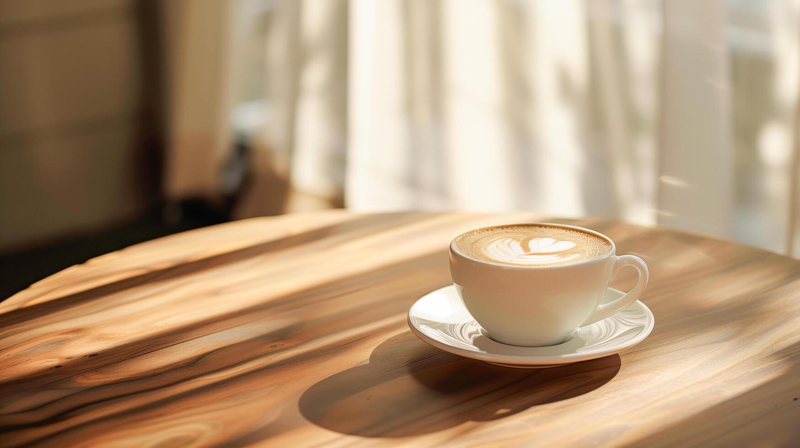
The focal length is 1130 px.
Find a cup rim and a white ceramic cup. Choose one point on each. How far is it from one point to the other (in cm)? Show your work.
Cup rim: at (538, 267), depth ≈ 65.4 cm
White ceramic cup: at (541, 294), depth ≈ 65.7 cm
Offset in the image plane ≈ 1.6 cm
Depth offset = 65.7 - 65.4 = 0.3 cm
Total distance = √(offset in the image plane² + depth offset²) = √(1.6² + 0.3²) = 1.6 cm
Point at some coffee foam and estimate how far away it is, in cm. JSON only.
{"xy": [531, 245], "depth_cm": 70.2}
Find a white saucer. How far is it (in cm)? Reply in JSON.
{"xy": [475, 345], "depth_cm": 68.6}
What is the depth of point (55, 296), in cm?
82.4
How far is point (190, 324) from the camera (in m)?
0.765
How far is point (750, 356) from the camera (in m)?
0.673
